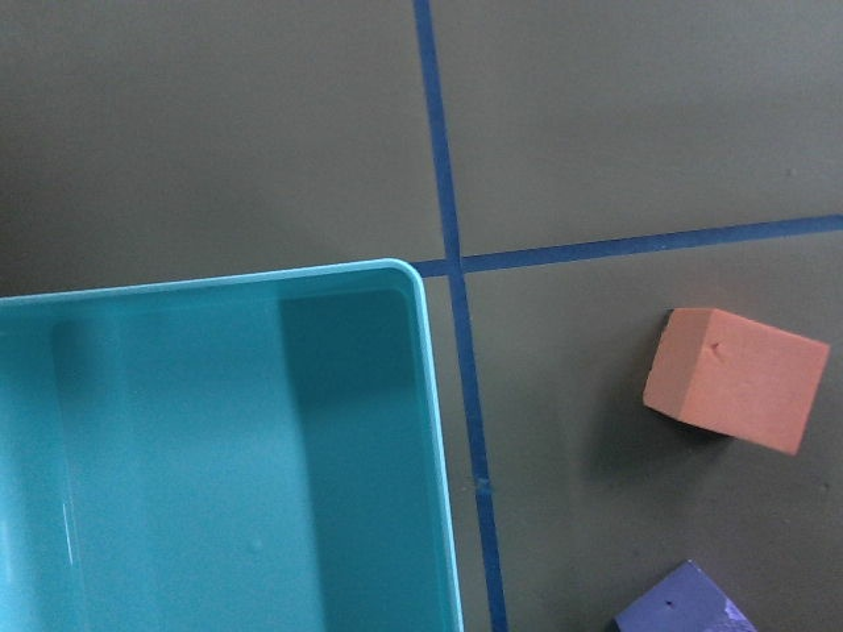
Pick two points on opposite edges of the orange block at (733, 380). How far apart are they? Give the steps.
Actual span ≈ 5.9 cm
Opposite edges: (717, 431), (752, 322)
Apparent span = √((752 − 717)² + (431 − 322)²) = 114 px
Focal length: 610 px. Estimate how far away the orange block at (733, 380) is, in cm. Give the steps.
Distance = focal length × actual span ÷ apparent span = 610 × 5.9 ÷ 114 = 31.6 cm
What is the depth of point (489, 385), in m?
0.375
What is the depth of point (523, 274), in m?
0.372
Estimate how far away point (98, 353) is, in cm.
37.6
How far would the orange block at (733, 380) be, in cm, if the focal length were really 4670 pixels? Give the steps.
Distance = focal length × actual span ÷ apparent span = 4670 × 5.9 ÷ 114 = 241.7 cm
